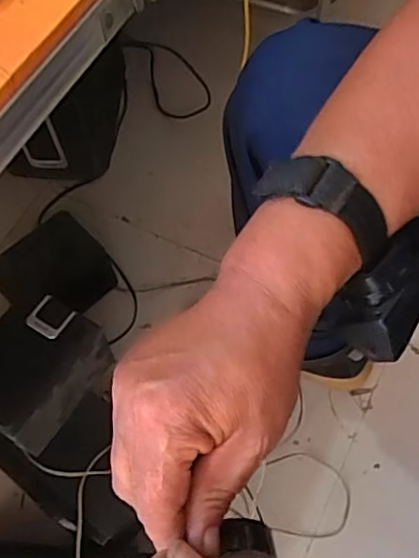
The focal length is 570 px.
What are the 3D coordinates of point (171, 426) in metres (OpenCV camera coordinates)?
(-0.016, 0.062, 0.235)

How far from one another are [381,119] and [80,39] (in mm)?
204

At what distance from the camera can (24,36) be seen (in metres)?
0.346

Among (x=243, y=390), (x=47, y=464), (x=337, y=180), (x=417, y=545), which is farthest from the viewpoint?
(x=417, y=545)

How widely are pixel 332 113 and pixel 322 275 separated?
0.092 m

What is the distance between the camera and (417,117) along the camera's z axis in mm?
283

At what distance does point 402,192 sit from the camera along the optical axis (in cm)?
28.3

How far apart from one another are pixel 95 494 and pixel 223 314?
1.407 ft

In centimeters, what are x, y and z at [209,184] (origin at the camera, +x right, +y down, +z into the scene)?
(0.3, -15.9, 101.3)

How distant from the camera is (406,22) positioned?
295mm

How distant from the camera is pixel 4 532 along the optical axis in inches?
27.53

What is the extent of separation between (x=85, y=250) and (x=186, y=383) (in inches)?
23.39

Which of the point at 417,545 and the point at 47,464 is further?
the point at 417,545

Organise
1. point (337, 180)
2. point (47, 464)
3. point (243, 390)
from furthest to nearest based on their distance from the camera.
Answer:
point (47, 464) > point (337, 180) > point (243, 390)

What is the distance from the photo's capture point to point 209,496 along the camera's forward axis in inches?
10.04

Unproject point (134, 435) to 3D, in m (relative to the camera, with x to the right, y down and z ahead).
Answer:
(-0.031, 0.068, 0.241)

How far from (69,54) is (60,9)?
0.027 m

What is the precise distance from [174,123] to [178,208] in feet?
0.488

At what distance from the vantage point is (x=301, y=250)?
271 millimetres

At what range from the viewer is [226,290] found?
0.272 meters

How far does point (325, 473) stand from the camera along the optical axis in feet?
2.370

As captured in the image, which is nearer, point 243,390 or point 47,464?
point 243,390

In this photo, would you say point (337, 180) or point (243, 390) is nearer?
point (243, 390)
